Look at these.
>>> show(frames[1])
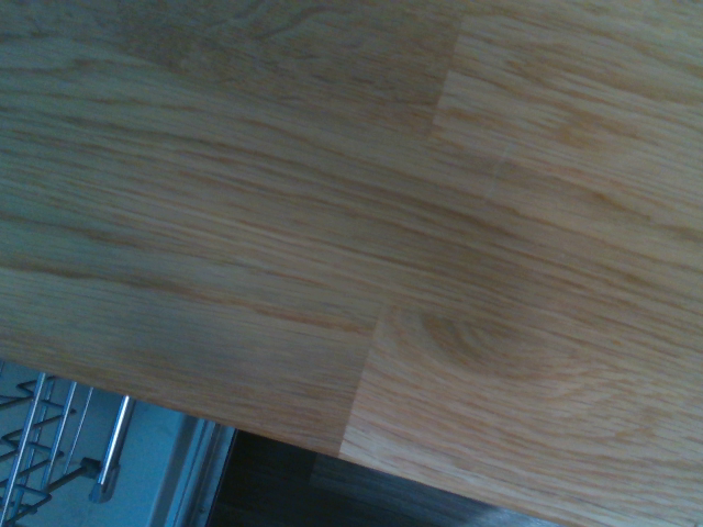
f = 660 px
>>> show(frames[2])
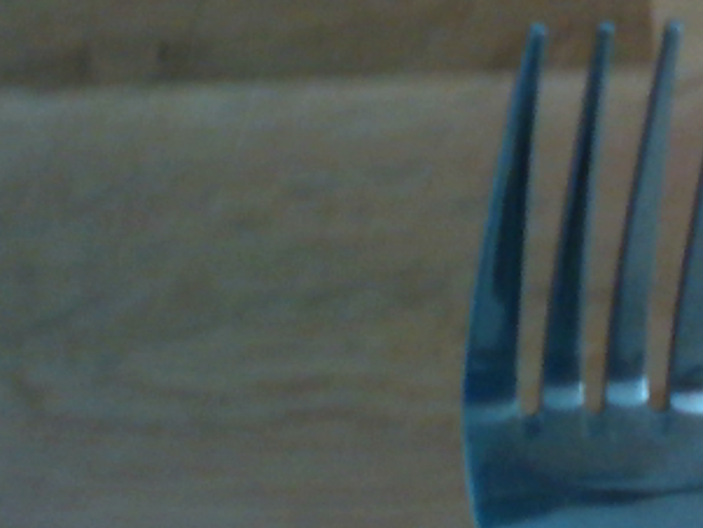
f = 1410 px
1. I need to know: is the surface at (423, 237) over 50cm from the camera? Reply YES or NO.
NO
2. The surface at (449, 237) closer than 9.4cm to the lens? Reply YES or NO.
NO
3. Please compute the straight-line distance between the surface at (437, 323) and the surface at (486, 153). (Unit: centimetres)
3.0
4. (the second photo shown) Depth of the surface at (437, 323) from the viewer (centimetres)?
22.9
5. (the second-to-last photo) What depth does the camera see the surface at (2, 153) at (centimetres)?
20.5
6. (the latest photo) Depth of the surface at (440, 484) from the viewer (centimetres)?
22.4
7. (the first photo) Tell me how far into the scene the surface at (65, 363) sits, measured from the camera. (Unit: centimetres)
20.5
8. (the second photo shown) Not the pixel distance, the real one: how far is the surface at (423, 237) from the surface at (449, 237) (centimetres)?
0.4
